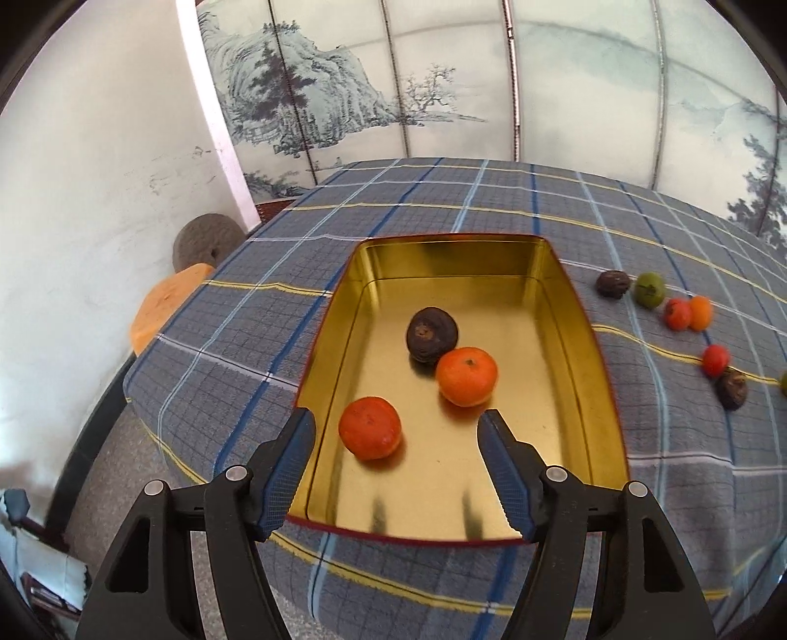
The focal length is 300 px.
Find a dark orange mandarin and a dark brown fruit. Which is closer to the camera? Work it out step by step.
Dark orange mandarin: at (370, 425), depth ≈ 16.5 cm
Dark brown fruit: at (433, 334), depth ≈ 21.2 cm
Depths: 16.5 < 21.2
Closer: dark orange mandarin
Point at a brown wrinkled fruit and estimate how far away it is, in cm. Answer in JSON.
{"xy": [613, 283], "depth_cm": 22.7}
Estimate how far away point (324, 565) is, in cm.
13.8
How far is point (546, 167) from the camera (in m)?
0.527
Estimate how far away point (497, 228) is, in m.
0.349
